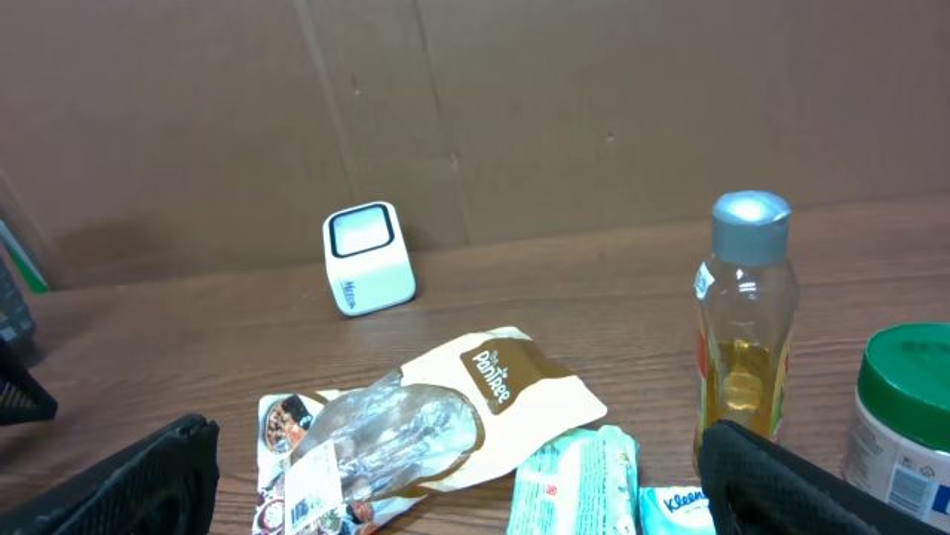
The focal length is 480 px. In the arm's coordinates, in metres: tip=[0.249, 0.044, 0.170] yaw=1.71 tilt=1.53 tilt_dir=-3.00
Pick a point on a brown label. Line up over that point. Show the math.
Brown label: at (506, 364)
Where the gripper would land: below the image
Gap right in the image: about -0.005 m
Gap up in the image: about 0.210 m
Image right, in the arm's axes = (cos(yaw), sin(yaw)) = (cos(1.71), sin(1.71)) = (-0.139, 0.990)
Image up, in the arm's axes = (-sin(yaw), cos(yaw)) = (-0.990, -0.139)
Move = gap right * image right + gap up * image up = -0.005 * (-0.139, 0.990) + 0.210 * (-0.990, -0.139) = (-0.207, -0.034) m
New position = tip + move = (0.249, 0.044) + (-0.207, -0.034) = (0.042, 0.010) m
Length of the move = sqrt((-0.207)^2 + (-0.034)^2) = 0.210 m
Lined up before the move (within 0.02 m)? 0.210 >= 0.02, so no
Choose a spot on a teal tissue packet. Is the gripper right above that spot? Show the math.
Teal tissue packet: at (575, 480)
Where the gripper would land: below the image
Gap right in the image: about 0.026 m
Gap up in the image: about 0.113 m
Image right, in the arm's axes = (cos(yaw), sin(yaw)) = (cos(1.71), sin(1.71)) = (-0.139, 0.990)
Image up, in the arm's axes = (-sin(yaw), cos(yaw)) = (-0.990, -0.139)
Move = gap right * image right + gap up * image up = 0.026 * (-0.139, 0.990) + 0.113 * (-0.990, -0.139) = (-0.115, 0.010) m
New position = tip + move = (0.249, 0.044) + (-0.115, 0.010) = (0.134, 0.054) m
Length of the move = sqrt((-0.115)^2 + 0.010^2) = 0.115 m
Lined up (within 0.02 m)? 0.115 >= 0.02, so no
